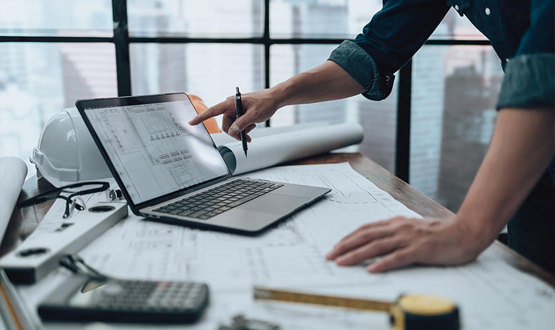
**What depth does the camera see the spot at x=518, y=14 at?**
101.4 centimetres.

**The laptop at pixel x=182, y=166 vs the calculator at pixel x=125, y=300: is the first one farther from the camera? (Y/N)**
Y.

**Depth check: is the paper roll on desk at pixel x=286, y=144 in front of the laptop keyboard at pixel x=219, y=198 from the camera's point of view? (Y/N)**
N.

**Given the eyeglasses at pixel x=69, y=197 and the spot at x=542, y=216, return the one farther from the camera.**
The spot at x=542, y=216.

